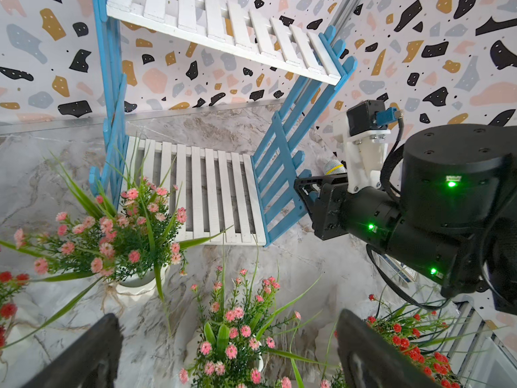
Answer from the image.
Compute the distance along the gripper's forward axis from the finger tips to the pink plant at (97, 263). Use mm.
The pink plant at (97, 263) is 104 millimetres ahead.
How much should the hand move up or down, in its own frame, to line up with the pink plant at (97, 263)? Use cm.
Move the gripper 6.6 centimetres down.
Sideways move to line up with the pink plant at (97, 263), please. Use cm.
Around 12.7 centimetres to the left.
